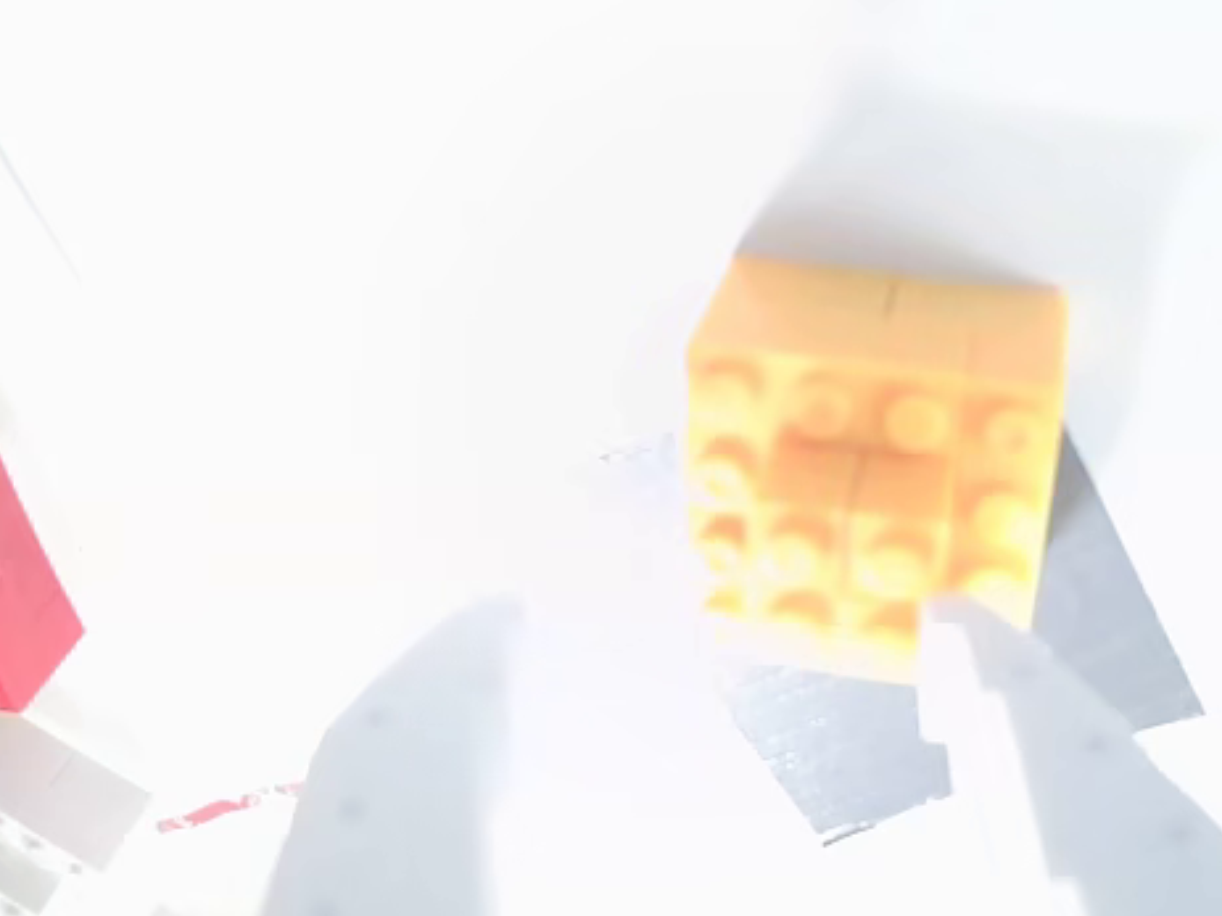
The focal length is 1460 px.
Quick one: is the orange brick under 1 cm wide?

No.

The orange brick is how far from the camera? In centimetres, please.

~12.3 cm.

